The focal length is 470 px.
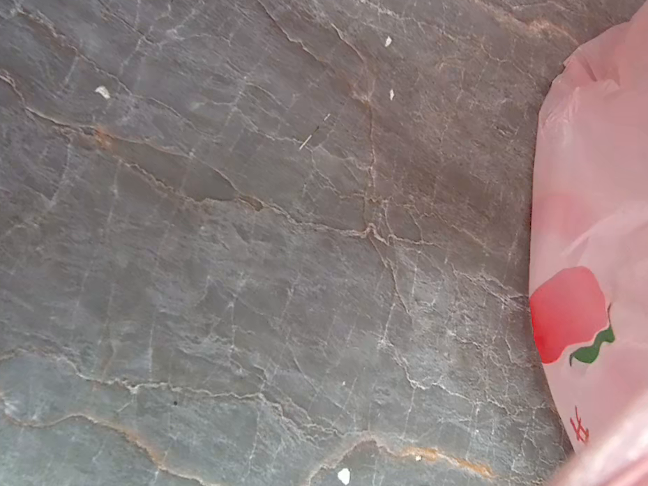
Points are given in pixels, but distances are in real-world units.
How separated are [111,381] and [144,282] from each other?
1.50 inches

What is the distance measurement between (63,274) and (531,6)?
0.994 ft

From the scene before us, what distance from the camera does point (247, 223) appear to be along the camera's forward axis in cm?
22.4

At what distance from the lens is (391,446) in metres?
0.22

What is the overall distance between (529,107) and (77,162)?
0.806ft

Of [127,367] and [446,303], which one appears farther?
[446,303]

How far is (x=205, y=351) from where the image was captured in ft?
0.69

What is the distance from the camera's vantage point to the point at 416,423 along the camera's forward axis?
229mm

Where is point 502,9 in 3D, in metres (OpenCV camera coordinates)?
(0.115, -0.140, 0.290)

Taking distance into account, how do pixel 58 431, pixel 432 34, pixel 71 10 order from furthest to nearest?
pixel 432 34
pixel 71 10
pixel 58 431

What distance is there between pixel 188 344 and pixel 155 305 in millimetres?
20

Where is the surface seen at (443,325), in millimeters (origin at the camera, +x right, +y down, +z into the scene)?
(64, 41, 242)

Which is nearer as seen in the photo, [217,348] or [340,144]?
[217,348]

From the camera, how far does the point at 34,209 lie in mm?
202

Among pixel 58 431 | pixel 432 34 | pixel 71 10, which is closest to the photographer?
pixel 58 431

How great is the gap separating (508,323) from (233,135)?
0.17 metres

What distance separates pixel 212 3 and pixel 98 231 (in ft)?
0.37

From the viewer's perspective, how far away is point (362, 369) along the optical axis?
0.743 ft

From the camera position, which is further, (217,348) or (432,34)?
(432,34)

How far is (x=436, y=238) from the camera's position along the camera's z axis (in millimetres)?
249

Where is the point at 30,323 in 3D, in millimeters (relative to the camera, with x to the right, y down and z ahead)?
(-109, 29, 195)

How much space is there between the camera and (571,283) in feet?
0.73

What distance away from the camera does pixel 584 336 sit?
0.21 m
